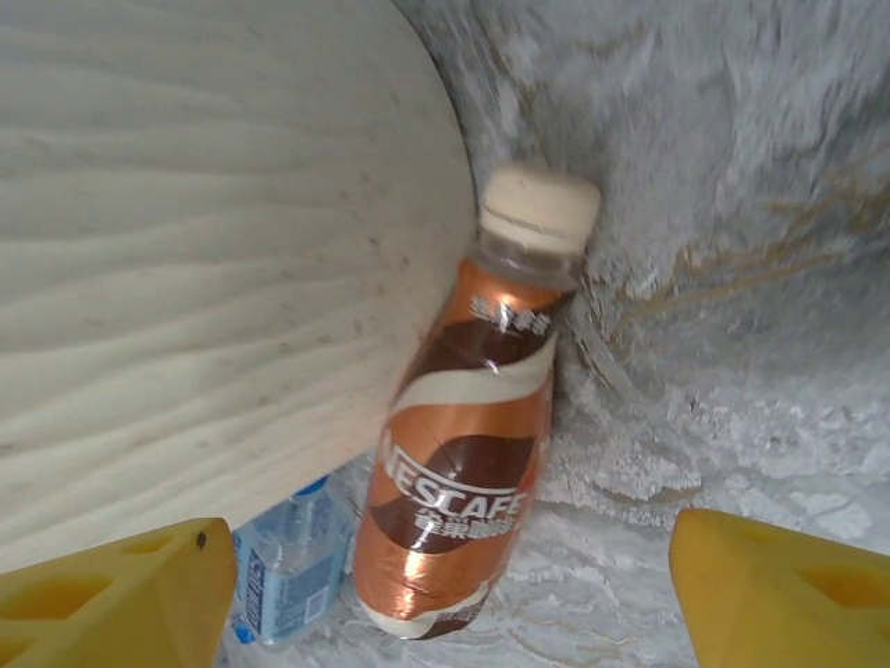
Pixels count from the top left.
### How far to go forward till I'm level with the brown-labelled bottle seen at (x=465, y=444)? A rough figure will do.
0.06 m from the fingertips.

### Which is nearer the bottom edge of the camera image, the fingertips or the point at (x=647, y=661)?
The point at (x=647, y=661) is nearer the bottom of the camera image than the fingertips.

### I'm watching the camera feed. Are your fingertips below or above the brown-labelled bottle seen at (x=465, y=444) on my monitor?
The fingertips appear below the brown-labelled bottle seen at (x=465, y=444) in the photo.

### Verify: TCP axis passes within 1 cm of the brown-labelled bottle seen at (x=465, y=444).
No.

